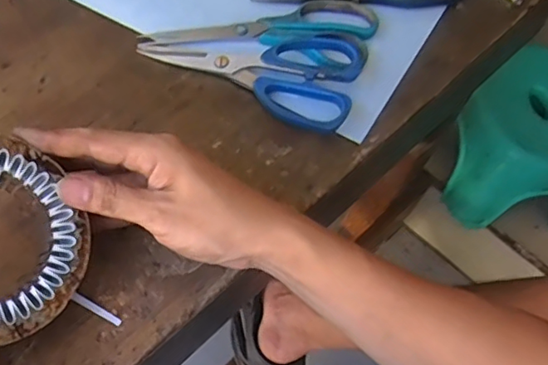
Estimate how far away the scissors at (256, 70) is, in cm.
45.8
